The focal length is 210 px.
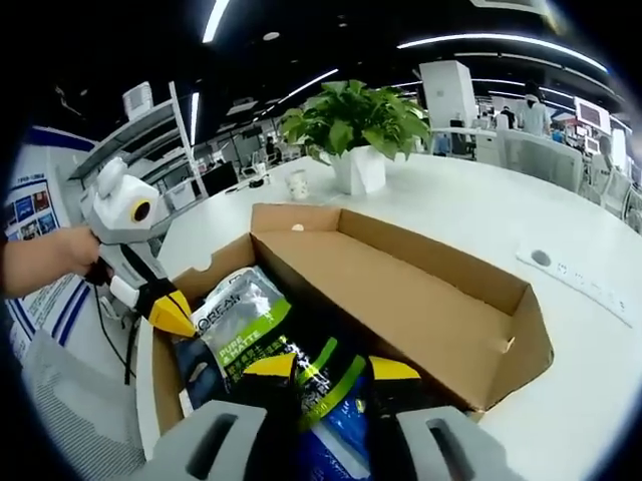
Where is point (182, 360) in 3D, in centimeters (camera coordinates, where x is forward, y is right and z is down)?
(13.9, -13.3, 9.1)

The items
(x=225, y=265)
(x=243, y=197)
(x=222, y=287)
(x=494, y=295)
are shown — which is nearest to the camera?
(x=494, y=295)

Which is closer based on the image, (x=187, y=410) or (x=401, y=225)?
(x=187, y=410)

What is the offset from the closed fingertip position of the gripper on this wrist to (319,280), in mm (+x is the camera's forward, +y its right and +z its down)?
(33, -20, -39)

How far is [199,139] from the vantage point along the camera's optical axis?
15.639ft

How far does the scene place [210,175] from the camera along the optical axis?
81.07 inches

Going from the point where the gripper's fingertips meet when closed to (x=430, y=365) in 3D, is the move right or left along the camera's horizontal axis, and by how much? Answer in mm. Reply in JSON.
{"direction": "right", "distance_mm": 37}

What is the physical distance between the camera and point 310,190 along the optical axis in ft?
2.21

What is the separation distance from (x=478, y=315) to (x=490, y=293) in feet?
0.15

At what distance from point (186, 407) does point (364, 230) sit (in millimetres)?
302

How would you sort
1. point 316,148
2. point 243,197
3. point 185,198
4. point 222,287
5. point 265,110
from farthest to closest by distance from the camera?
point 265,110 > point 185,198 > point 243,197 > point 316,148 > point 222,287

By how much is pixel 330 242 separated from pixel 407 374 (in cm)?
21.5

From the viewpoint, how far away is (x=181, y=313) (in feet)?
0.52

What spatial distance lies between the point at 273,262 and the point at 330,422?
0.16 m

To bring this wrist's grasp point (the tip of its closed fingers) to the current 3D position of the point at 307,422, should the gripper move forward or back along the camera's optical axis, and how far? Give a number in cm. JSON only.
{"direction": "back", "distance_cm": 4.0}

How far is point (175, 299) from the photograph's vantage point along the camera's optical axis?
16.5 cm

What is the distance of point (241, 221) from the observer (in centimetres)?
59.6

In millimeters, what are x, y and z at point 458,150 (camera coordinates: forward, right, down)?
(3208, 2515, -2126)

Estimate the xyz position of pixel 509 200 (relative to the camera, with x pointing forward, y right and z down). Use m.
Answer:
(0.362, 0.429, -0.140)

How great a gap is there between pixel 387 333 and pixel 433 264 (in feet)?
0.50

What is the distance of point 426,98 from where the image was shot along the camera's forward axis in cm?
362.1

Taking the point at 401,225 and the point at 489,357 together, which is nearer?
the point at 489,357

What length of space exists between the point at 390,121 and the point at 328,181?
35.0 cm

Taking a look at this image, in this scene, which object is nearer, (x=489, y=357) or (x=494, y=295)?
(x=489, y=357)

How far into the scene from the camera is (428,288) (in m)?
0.19

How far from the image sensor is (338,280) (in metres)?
0.17

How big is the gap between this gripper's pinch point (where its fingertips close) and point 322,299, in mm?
37
